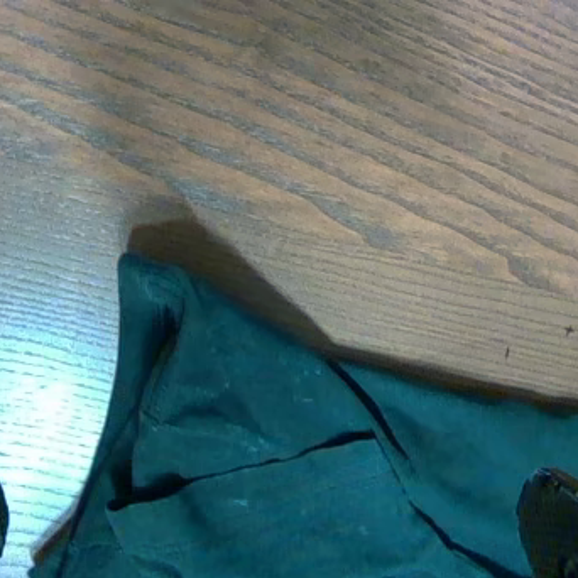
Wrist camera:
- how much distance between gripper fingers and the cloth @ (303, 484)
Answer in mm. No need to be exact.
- 163 millimeters.
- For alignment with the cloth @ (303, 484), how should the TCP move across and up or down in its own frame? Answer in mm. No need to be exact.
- Right: 19 millimeters and down: 111 millimeters.
